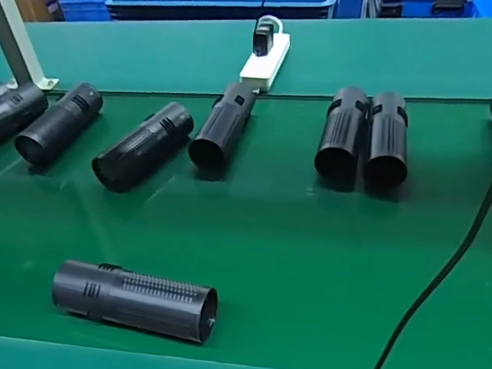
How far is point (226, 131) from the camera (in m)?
0.674
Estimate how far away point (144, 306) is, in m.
0.439
